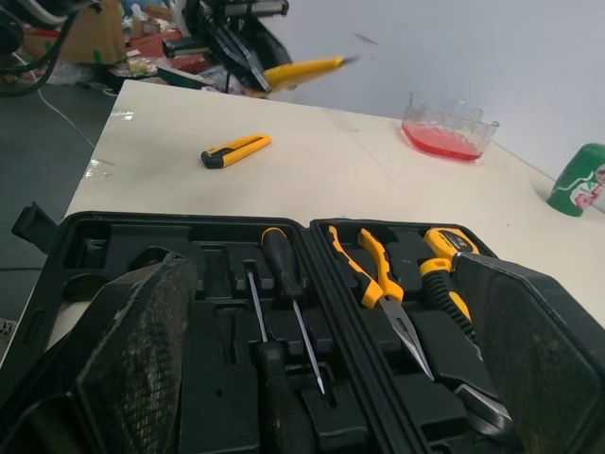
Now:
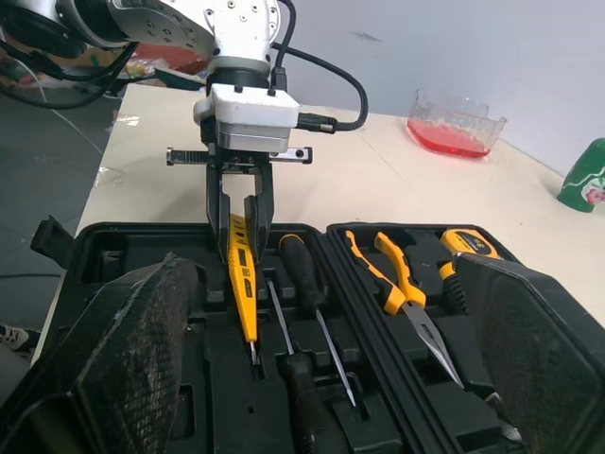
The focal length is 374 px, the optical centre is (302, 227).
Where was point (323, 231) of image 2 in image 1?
[306, 225]
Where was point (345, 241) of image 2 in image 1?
[327, 236]
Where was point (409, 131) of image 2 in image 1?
[403, 133]
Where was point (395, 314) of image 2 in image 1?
[372, 307]
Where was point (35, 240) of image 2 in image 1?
[16, 225]
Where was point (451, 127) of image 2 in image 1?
[443, 129]
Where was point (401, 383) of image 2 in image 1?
[371, 373]
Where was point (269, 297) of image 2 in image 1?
[248, 287]
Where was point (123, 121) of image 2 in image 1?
[117, 116]
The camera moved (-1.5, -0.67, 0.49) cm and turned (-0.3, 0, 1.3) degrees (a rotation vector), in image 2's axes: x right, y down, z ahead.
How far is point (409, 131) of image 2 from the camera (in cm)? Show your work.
Match in image 1: (403, 133)
Lens distortion: small
Without the rotation = (403, 133) rotated by (0.3, 0, -1.3) degrees = (401, 129)
Disparity in x = 401 - 409 = -8 px, too small to triangulate
Depth by eye: about 75.0 cm
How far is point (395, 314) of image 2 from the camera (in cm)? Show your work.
Match in image 1: (372, 307)
Lens distortion: small
Without the rotation = (372, 307) rotated by (0.3, 0, -1.3) degrees = (374, 303)
Disparity in x = 374 - 395 = -21 px
Pixels from centre = 374 - 302 = 72 px
Depth = (focal length * move right - pixels from centre * move ahead) / disparity = (374 * (-1.5) - 72 * 0.49) / (-21) = (-561 - 35.28) / (-21) = -596.28 / (-21) = 28.4 cm
